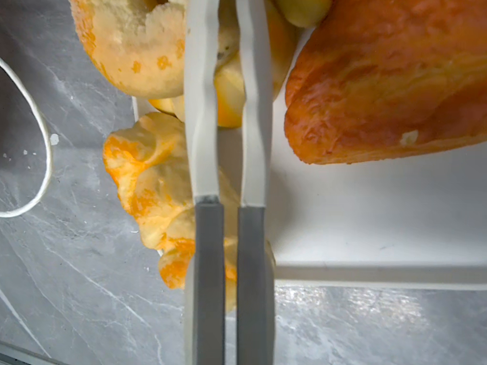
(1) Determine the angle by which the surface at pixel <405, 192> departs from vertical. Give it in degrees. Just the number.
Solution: 89
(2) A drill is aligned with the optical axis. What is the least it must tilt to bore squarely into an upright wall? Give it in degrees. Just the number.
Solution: 70
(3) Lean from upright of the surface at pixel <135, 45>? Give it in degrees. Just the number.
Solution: 79
